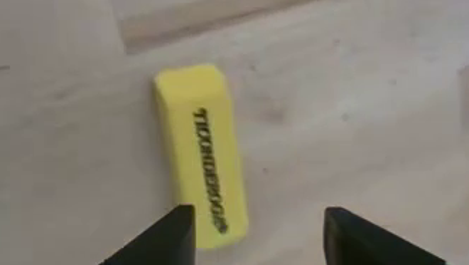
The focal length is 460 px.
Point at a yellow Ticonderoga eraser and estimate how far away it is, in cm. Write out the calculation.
Pixel: (193, 97)
Opposite edges: (188, 68), (218, 245)
Size in the image = sqrt((218 - 188)^2 + (245 - 68)^2) = 180 px
True size ≈ 6.2 cm
Depth = focal length * true size / size in the image = 460 * 6.2 / 180 = 15.8 cm
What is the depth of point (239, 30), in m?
0.158
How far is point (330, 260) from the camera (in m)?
0.101
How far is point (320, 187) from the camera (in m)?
0.183
